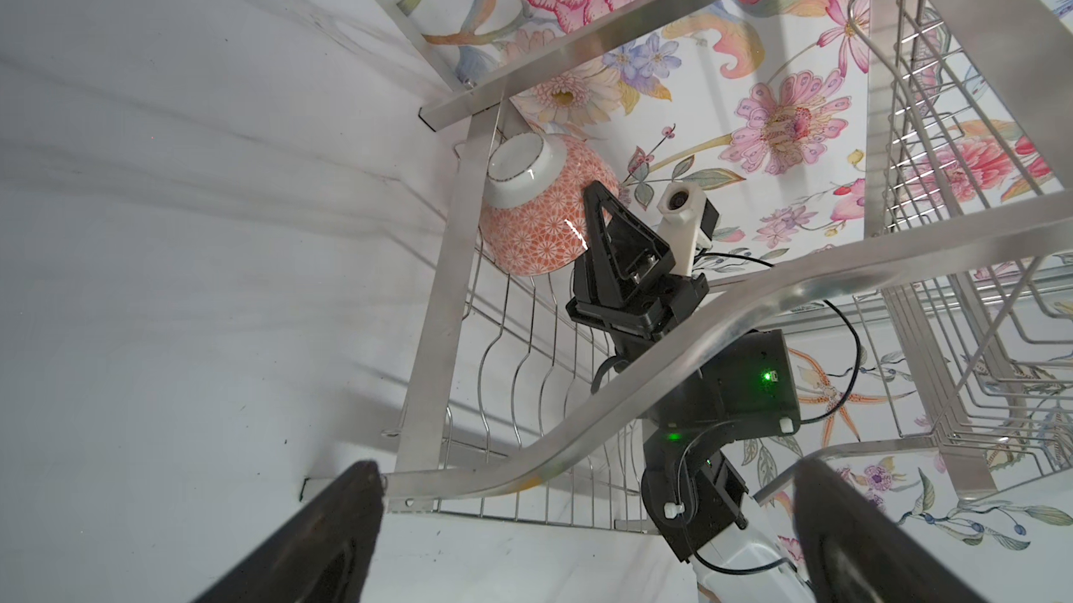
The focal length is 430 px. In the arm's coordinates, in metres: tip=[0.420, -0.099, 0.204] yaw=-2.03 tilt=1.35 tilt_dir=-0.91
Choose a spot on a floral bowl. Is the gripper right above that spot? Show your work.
Floral bowl: pixel (533, 222)
Going straight down, the gripper lands at: (155, 518)
Offset right in the picture: about 0.093 m
Offset up in the picture: about 0.163 m
Picture right, in the arm's axes = (cos(yaw), sin(yaw)) = (cos(-2.03), sin(-2.03)) = (-0.443, -0.896)
Picture up, in the arm's axes = (-sin(yaw), cos(yaw)) = (0.896, -0.443)
Move = offset right * picture right + offset up * picture up = 0.093 * (-0.443, -0.896) + 0.163 * (0.896, -0.443) = (0.105, -0.156) m
Goal = tip + move = (0.420, -0.099) + (0.105, -0.156) = (0.525, -0.255) m
Length of the move = sqrt(0.105^2 + (-0.156)^2) = 0.188 m
Lined up (within 0.02 m)? 0.188 >= 0.02, so no
